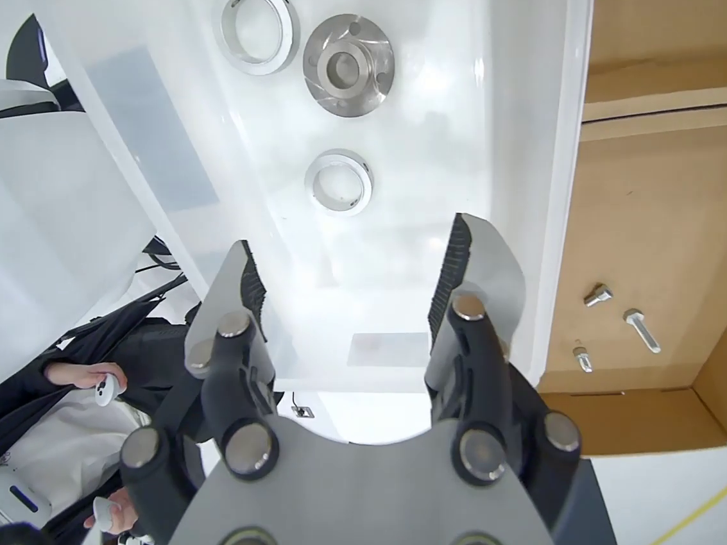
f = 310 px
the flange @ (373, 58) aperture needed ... 5.5 cm
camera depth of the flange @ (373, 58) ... 17.4 cm
